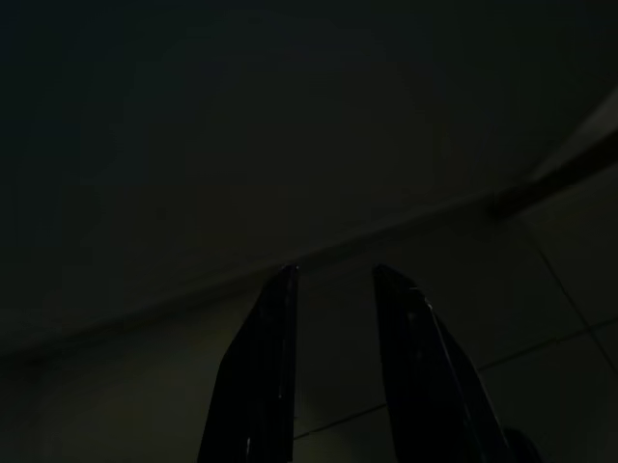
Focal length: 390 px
(1) Estimate the distance between the camera and point x=293, y=350. (in mm)
Solution: The camera is separated from point x=293, y=350 by 82 millimeters.
(2) Give me the range from the camera to point x=260, y=304. (in mm)
Solution: Point x=260, y=304 sits 89 millimeters from the camera.
(3) Work out how far point x=293, y=350 is from point x=260, y=304. (in mm)
Solution: Measured point to point, point x=293, y=350 and point x=260, y=304 are 13 millimeters apart.
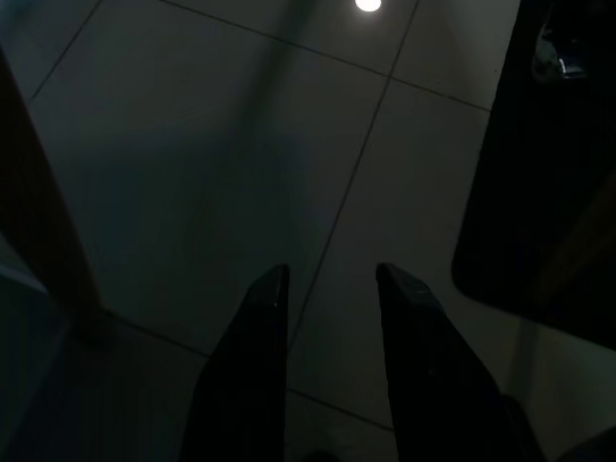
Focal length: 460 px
(4) Estimate the distance between the camera and point x=263, y=293. (in mm)
Solution: The camera is separated from point x=263, y=293 by 91 millimeters.
(5) Give me the range from the camera to point x=273, y=95. (in mm)
Solution: Point x=273, y=95 sits 817 millimeters from the camera.
(6) Work out how far point x=153, y=27 is from point x=273, y=95. (in mm)
Solution: Measured point to point, point x=153, y=27 and point x=273, y=95 are 268 millimeters apart.
